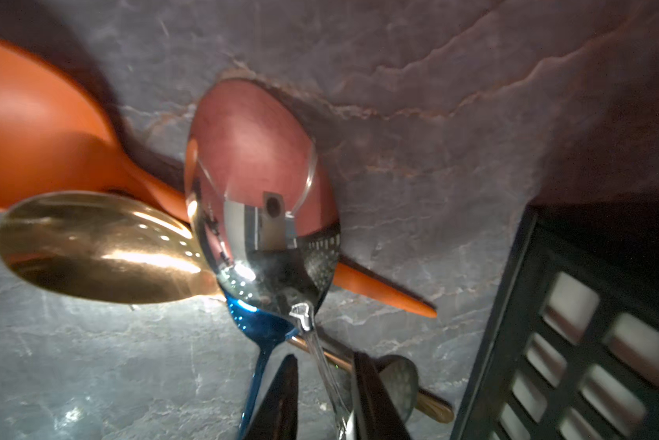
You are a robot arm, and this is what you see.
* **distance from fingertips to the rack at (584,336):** 4 inches.
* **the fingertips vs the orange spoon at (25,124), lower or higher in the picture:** Lower.
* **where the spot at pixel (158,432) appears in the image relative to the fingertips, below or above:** Below.
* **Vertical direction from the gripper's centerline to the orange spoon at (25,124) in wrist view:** Up.
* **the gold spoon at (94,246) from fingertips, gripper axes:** 3 inches to the left / 2 inches up / 0 inches forward.
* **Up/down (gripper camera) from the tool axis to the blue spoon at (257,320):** Up.
